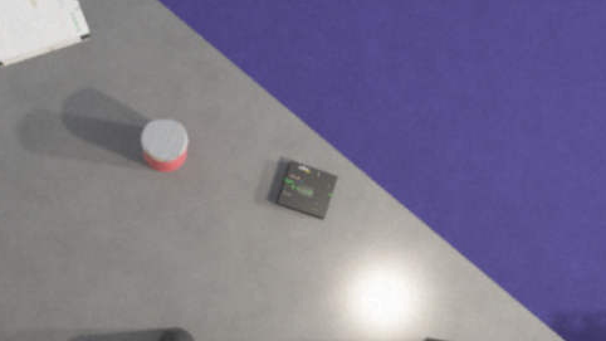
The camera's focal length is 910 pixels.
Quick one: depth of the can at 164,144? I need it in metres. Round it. about 1.3 m
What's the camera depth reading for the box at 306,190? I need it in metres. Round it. about 1.5 m
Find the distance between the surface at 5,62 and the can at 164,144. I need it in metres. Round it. about 0.3 m
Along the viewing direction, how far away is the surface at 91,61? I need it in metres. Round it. about 1.5 m
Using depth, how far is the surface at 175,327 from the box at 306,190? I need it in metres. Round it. about 0.3 m
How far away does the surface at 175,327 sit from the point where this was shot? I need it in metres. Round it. about 1.4 m
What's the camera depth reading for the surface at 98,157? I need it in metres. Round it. about 1.5 m
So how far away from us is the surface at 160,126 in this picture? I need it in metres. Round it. about 1.3 m
